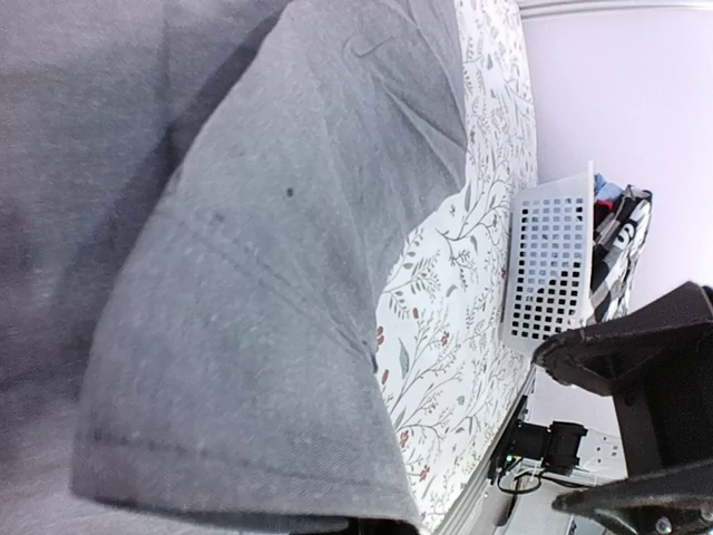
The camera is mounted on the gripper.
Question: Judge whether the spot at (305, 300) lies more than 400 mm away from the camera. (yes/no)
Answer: no

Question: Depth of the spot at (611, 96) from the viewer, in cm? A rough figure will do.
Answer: 54 cm

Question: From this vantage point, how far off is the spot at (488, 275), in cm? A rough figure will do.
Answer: 38 cm

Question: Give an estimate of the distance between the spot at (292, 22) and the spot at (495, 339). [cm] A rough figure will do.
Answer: 40 cm

